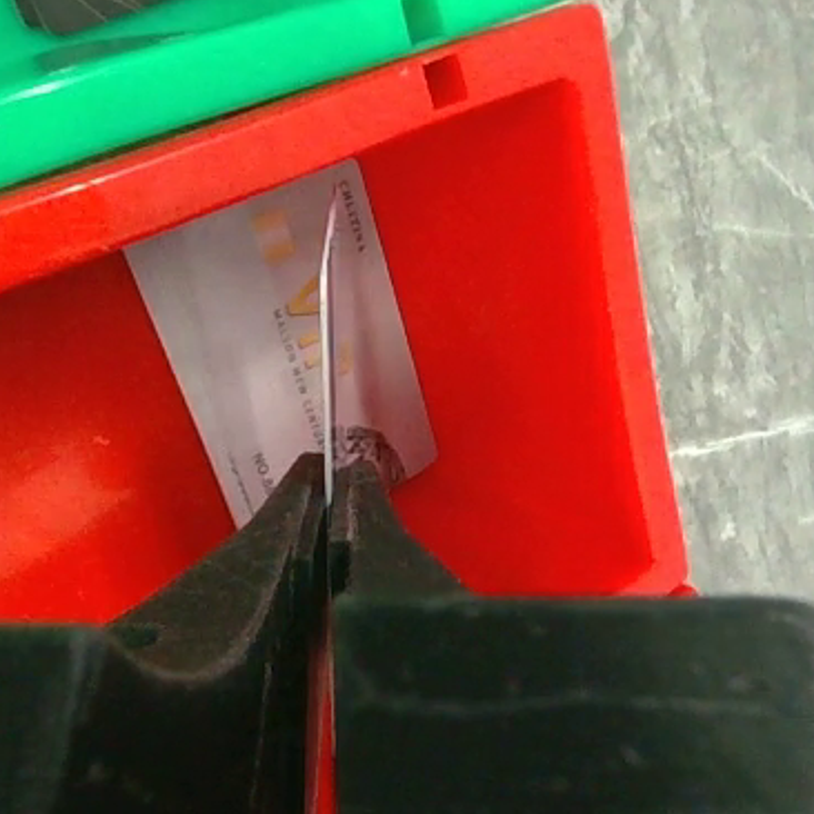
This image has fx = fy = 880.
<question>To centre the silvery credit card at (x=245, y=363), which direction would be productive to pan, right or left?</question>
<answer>left</answer>
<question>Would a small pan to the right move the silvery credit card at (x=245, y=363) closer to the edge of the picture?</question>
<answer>yes</answer>
